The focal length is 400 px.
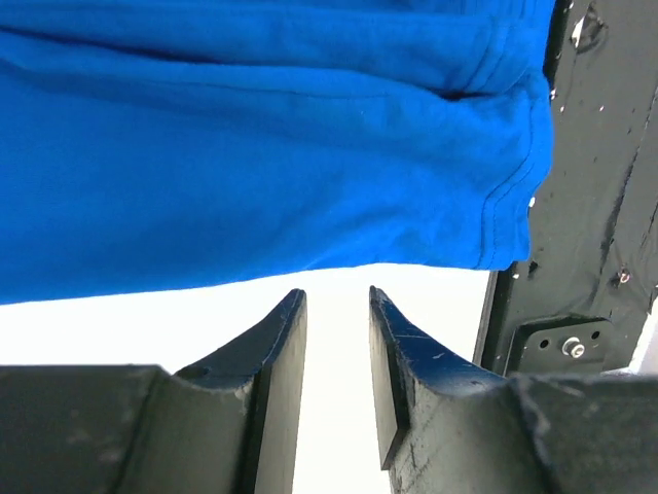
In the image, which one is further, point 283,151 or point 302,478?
point 302,478

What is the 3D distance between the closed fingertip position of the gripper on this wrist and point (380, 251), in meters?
0.052

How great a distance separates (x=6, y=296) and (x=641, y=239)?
13.04 inches

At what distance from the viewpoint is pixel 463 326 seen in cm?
23.9

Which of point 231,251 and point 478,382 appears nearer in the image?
point 478,382

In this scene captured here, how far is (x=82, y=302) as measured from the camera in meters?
0.169

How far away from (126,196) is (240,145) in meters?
0.049

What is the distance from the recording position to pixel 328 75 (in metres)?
0.161

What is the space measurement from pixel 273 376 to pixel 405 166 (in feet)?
0.449

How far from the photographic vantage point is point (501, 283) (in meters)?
0.235

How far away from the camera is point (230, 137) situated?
0.163 metres

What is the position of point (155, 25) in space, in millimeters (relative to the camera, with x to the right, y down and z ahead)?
(-63, -79, 141)

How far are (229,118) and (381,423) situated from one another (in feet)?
0.411

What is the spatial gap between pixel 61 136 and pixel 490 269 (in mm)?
197

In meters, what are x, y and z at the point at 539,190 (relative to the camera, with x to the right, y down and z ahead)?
(0.111, -0.031, 0.216)

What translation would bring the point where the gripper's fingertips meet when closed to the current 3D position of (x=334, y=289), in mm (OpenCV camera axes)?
(-1, 2, 56)

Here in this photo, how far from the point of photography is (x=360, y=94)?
6.52 inches

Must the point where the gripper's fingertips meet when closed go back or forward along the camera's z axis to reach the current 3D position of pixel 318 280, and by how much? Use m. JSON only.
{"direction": "forward", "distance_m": 0.052}

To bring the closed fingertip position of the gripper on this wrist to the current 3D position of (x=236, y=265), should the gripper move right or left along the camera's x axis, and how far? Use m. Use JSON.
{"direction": "left", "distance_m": 0.044}

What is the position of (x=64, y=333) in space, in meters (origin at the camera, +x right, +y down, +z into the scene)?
(-0.117, 0.037, 0.172)

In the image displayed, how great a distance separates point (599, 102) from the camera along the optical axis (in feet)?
0.675

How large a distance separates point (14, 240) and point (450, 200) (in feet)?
0.611

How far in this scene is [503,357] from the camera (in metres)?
0.255

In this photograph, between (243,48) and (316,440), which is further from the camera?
(316,440)

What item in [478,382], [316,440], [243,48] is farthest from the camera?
[316,440]

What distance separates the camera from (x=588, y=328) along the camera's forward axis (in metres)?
0.259

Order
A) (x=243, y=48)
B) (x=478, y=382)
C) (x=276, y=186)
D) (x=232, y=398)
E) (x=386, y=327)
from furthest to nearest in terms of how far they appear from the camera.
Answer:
(x=276, y=186) > (x=243, y=48) > (x=386, y=327) > (x=478, y=382) > (x=232, y=398)
